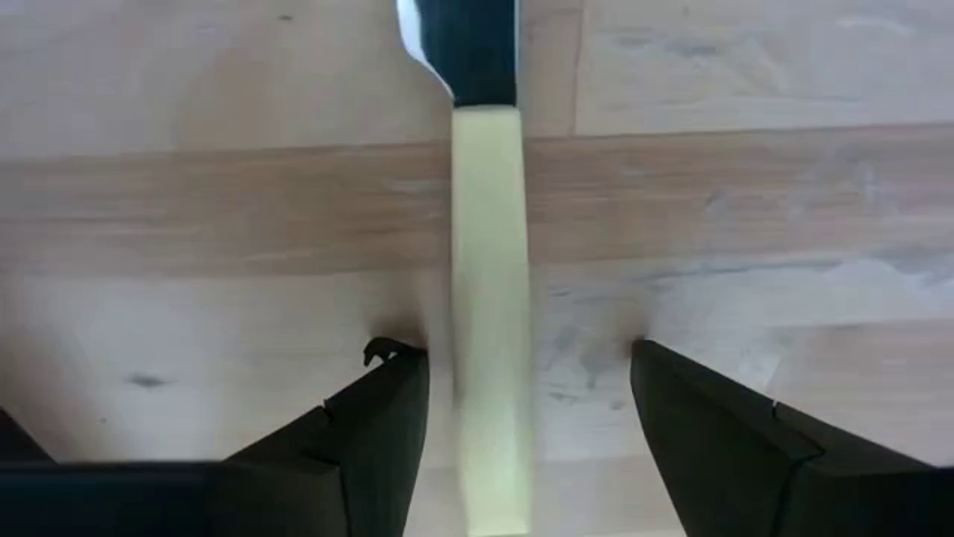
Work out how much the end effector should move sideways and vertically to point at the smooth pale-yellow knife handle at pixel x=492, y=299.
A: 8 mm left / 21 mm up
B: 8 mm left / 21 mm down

A

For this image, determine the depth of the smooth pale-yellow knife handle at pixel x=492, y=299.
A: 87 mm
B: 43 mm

A

